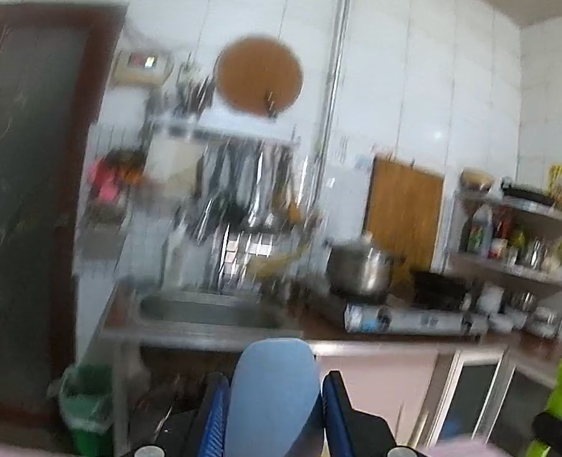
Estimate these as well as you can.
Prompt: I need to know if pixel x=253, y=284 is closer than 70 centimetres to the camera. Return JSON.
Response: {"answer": false}

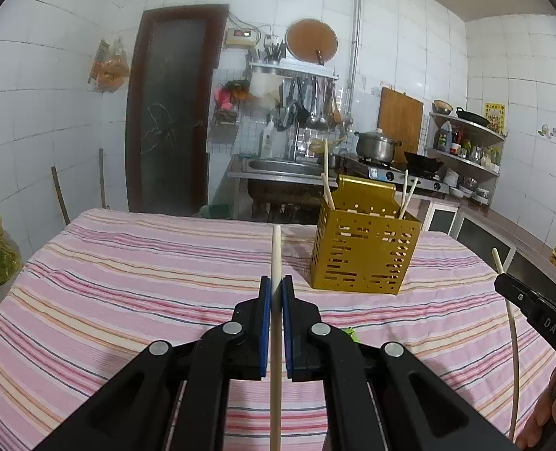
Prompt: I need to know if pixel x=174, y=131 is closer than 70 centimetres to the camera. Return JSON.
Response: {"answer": false}

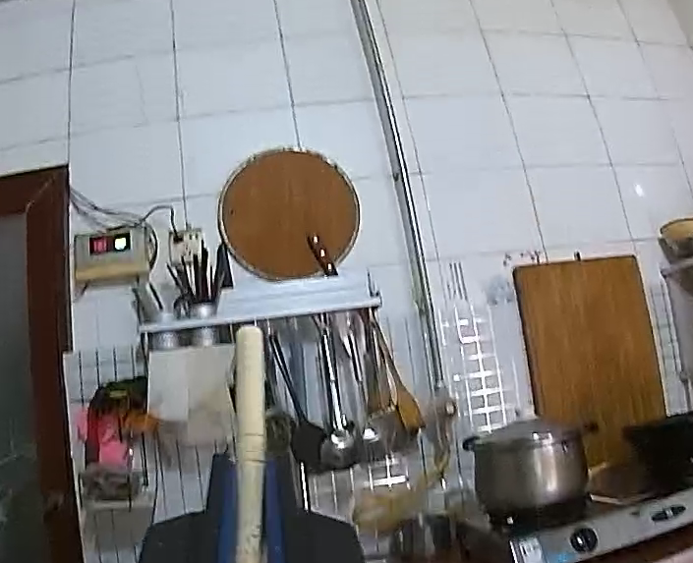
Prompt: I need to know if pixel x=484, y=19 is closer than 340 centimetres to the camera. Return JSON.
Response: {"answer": true}

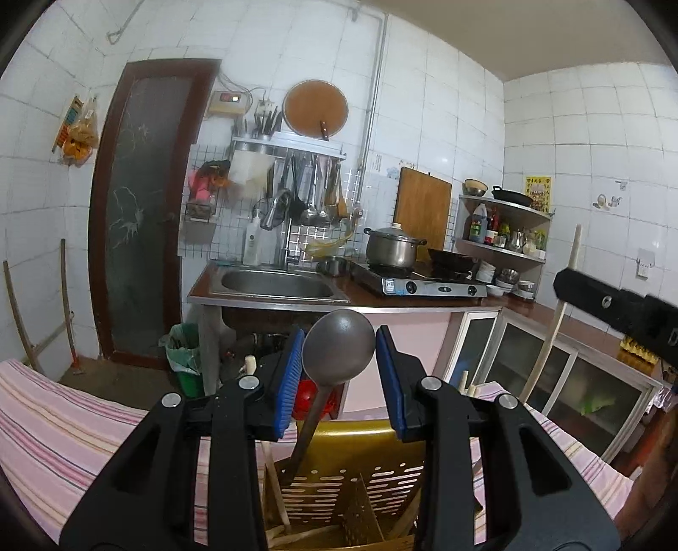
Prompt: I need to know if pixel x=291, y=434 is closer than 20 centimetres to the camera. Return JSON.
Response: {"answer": false}

